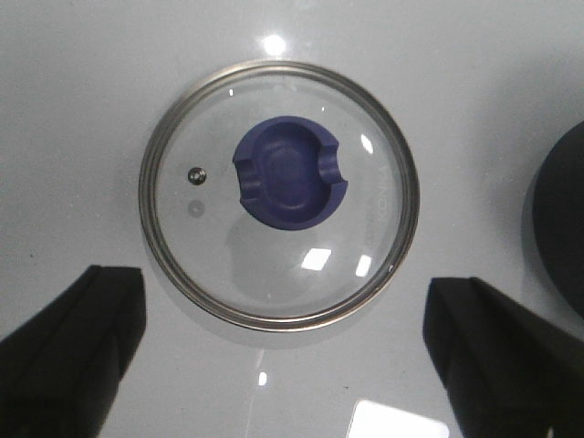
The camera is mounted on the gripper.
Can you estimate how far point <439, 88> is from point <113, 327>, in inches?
Straight line: 11 inches.
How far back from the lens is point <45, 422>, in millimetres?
That's 67 millimetres.
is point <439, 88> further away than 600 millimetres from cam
Nope.
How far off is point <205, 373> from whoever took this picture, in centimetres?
Depth: 26 centimetres.
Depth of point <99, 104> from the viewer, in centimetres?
Roughly 28 centimetres from the viewpoint.
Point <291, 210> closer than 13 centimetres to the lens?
Nope.
